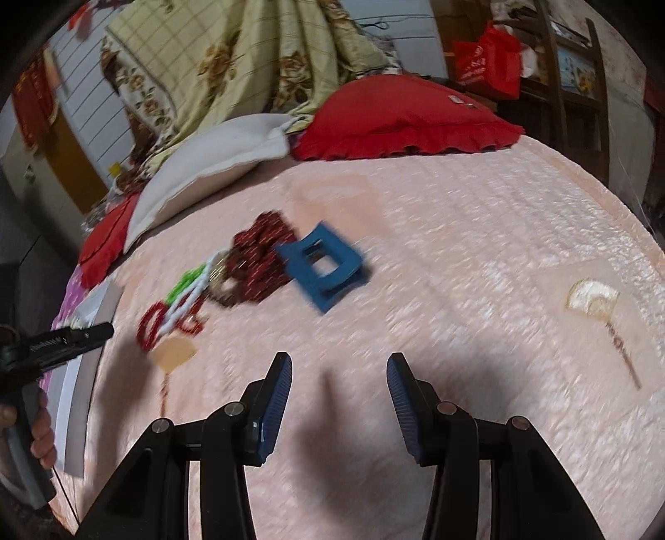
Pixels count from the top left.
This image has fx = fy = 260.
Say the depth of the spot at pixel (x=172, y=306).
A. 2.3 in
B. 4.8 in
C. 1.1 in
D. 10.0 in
D

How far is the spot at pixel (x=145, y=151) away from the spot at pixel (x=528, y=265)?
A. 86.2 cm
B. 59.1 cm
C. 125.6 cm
C

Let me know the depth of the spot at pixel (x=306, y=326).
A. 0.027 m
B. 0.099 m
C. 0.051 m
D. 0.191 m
D

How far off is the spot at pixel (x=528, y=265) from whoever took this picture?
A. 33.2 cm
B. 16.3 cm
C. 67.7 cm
B

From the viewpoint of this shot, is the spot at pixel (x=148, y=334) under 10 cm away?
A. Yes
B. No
B

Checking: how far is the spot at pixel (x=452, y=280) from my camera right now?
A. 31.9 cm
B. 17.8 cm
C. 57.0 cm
B

